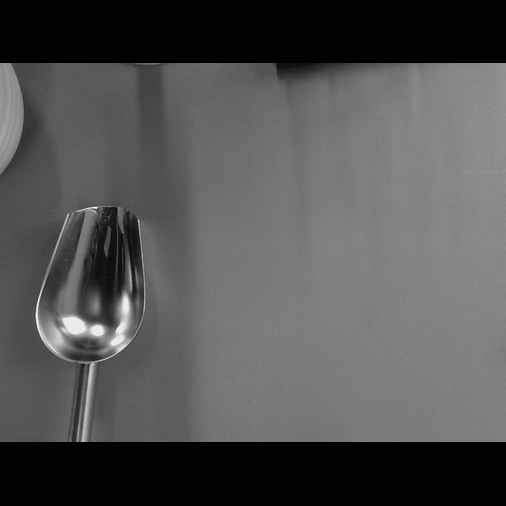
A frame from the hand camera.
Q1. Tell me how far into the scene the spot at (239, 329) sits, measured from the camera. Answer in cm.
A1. Depth: 36.6cm.

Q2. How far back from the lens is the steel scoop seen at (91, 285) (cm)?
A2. I'd say 33.2cm.

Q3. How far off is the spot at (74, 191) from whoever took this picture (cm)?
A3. The spot at (74, 191) sits about 36.3cm away.

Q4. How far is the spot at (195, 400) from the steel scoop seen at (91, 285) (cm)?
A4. ~15.2cm

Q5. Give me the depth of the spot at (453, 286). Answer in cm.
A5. Depth: 36.5cm.

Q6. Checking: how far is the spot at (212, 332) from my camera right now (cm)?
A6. Roughly 36.6cm from the viewpoint.

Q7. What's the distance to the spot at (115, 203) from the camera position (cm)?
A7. Around 36.4cm.

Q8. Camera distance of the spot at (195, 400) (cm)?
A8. About 36.7cm.

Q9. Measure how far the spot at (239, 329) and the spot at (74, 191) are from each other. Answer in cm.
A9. About 21.5cm apart.

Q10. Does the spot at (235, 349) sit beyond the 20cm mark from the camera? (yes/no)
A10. yes

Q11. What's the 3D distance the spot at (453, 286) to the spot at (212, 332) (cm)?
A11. approx 24.6cm

